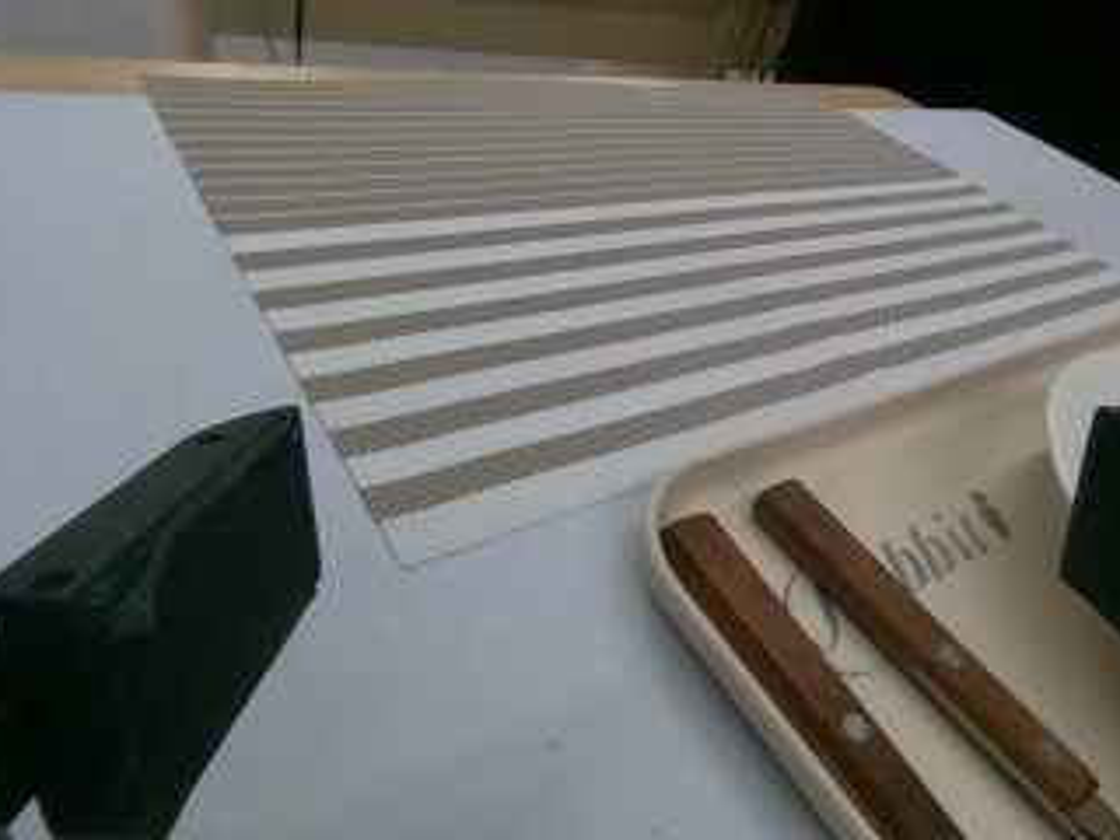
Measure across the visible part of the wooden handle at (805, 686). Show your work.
True span ≈ 1.4 cm
Edges: (780, 706), (830, 667)
Span in the image = √((830 - 780)² + (706 - 667)²) = 63 px
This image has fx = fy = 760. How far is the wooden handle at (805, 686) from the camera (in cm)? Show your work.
Depth = focal length × true span / span in the image = 760 × 1.4 / 63 = 16.9 cm
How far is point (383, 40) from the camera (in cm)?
147.5
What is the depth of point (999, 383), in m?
0.299
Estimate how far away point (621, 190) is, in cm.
36.4
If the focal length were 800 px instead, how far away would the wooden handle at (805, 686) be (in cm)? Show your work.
Depth = focal length × true span / span in the image = 800 × 1.4 / 63 = 17.8 cm
